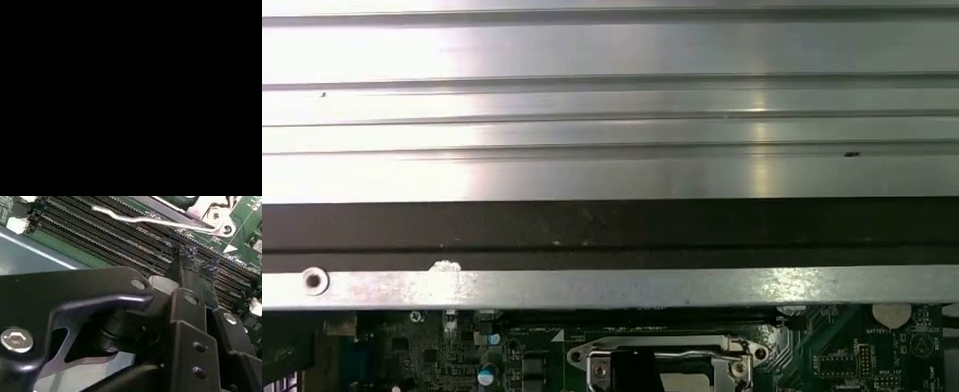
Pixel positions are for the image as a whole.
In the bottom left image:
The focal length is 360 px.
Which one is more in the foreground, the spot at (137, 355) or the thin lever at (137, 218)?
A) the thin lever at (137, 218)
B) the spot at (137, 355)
B)
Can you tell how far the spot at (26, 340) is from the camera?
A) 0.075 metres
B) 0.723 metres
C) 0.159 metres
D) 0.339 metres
A)
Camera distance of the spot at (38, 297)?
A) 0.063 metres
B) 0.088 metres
B)
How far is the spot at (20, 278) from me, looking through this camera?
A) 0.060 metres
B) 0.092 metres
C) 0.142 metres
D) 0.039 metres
B)
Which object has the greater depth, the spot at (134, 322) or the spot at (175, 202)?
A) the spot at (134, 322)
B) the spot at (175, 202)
B)
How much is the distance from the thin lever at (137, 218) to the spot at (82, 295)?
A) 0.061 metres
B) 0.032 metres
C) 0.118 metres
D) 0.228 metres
C)
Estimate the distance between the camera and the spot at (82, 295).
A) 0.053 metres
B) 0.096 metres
B)
